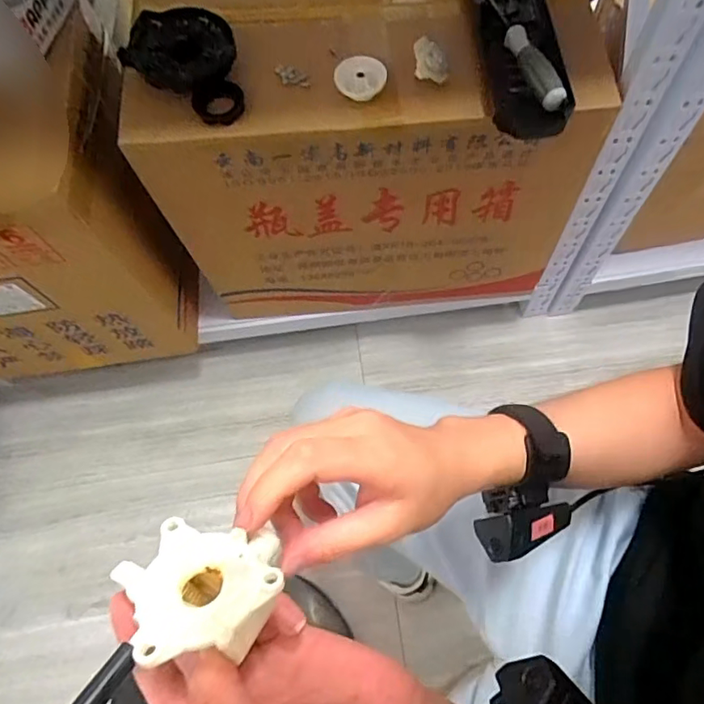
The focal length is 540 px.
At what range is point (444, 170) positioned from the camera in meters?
0.69

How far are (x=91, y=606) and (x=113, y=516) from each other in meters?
0.16

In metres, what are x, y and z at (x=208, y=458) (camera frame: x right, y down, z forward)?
(-0.285, 0.217, 1.114)

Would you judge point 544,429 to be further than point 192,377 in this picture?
No

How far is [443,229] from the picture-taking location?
0.81m

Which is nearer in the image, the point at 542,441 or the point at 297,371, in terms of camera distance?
the point at 542,441

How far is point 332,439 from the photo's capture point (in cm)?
25.6

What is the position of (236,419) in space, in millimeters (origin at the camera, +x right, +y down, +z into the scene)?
(-236, 140, 1139)

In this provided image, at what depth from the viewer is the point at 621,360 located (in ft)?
3.57

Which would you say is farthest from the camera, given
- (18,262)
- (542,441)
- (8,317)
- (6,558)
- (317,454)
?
(6,558)

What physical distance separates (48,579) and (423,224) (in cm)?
94.9

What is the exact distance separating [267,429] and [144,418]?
0.26m

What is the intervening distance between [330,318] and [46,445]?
0.65m

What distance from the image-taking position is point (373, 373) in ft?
3.78

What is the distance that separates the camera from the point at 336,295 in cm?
99.1

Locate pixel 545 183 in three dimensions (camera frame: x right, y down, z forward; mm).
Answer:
(269, -231, 722)

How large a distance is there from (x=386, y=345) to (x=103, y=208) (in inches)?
24.36

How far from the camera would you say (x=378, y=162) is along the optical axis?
671 mm

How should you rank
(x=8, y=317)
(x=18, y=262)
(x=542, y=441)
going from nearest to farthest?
(x=542, y=441), (x=18, y=262), (x=8, y=317)

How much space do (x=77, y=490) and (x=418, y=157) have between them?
93.6 cm

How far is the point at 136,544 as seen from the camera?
1.06 metres

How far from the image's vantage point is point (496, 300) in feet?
3.44

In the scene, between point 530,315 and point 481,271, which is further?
point 530,315
